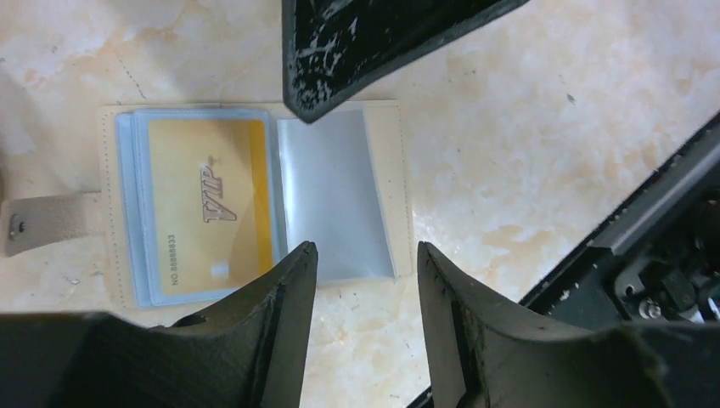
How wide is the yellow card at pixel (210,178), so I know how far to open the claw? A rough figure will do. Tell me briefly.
The yellow card at pixel (210,178) measures 5 cm across.

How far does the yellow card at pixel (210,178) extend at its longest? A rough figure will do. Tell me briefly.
The actual length of the yellow card at pixel (210,178) is close to 8 cm.

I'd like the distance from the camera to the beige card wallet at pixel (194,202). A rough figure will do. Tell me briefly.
The beige card wallet at pixel (194,202) lies at roughly 18 cm from the camera.

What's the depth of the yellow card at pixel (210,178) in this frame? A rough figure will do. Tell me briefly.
The yellow card at pixel (210,178) is at a depth of 18 cm.

